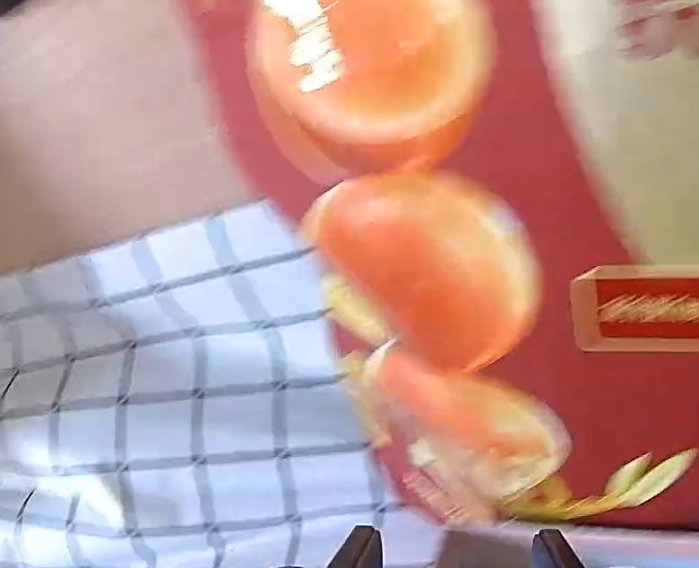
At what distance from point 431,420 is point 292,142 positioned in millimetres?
116

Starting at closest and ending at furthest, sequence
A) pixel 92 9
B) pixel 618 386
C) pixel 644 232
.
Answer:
pixel 644 232, pixel 618 386, pixel 92 9

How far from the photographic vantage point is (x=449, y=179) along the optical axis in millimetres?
182

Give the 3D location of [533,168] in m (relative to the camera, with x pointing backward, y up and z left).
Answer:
(-0.167, 0.031, -0.047)

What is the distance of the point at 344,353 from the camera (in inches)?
11.07

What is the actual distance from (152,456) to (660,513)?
26.5cm

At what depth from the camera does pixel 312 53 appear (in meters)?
0.185

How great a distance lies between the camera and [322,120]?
19.5 cm

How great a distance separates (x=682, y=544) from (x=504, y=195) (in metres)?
0.138

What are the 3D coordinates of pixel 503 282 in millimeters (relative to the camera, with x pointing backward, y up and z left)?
(-190, 1, -44)

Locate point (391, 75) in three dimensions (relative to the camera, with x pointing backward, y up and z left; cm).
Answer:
(-17.5, 5.7, -1.0)

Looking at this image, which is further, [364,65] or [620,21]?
[364,65]

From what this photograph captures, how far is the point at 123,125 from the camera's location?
0.313m

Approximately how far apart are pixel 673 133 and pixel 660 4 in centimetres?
3.3

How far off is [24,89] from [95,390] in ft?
0.587

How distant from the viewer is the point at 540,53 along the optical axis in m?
0.151

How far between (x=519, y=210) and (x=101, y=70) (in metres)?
0.224

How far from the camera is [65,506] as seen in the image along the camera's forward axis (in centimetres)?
36.7

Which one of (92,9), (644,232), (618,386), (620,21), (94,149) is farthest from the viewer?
(94,149)

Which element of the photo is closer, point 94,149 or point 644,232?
point 644,232

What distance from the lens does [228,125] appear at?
0.228 m

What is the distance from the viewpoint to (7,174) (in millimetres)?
344

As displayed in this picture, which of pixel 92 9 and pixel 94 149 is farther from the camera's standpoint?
pixel 94 149
